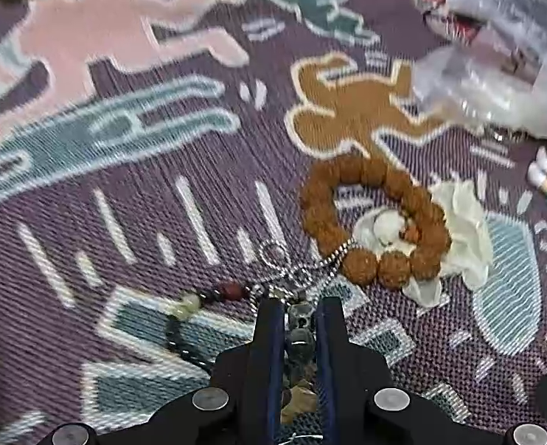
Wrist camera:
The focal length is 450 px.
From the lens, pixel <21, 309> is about 8 in away.
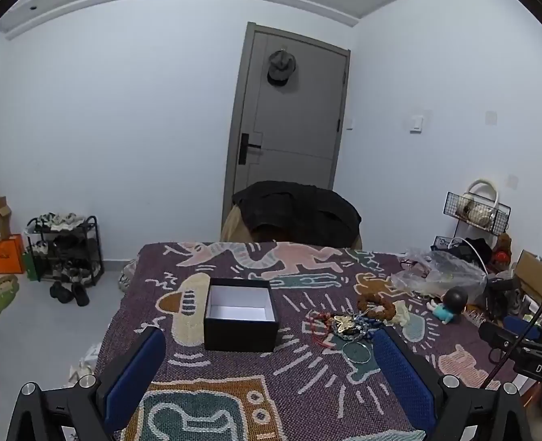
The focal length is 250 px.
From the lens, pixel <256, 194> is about 36 in away.
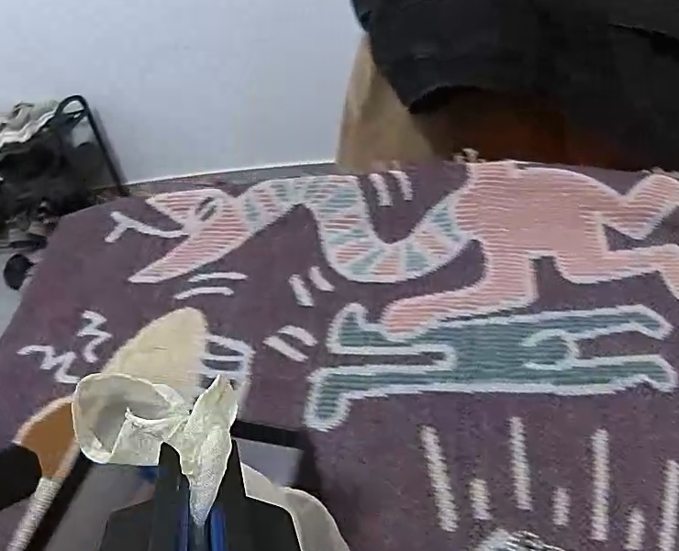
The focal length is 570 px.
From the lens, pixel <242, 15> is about 60 in away.
